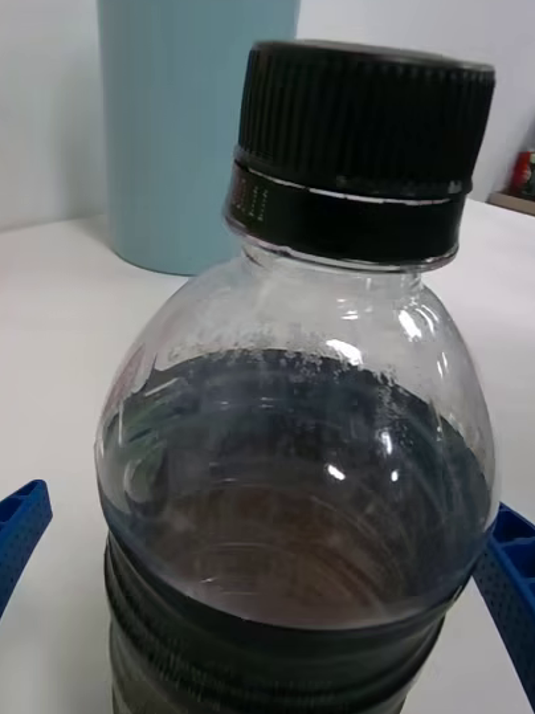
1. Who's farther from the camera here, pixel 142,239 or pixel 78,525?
pixel 142,239
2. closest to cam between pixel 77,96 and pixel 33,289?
pixel 33,289
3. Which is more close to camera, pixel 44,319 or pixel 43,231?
pixel 44,319
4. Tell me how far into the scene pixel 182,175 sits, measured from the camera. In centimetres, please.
around 39.9 cm
